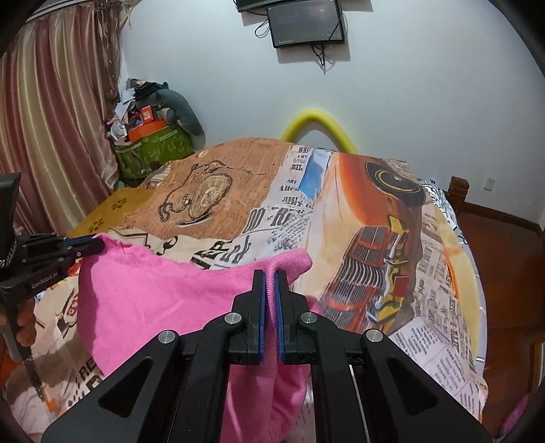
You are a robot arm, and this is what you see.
Operator: Camera distance of the spot at (340, 211)?
Robot: 37.8 cm
Operator: How much farther away does the spot at (353, 109) sit than the spot at (269, 382)?
Robot: 89.2 cm
Operator: Distance of the spot at (404, 280) from the lens?
Robot: 22.4 cm
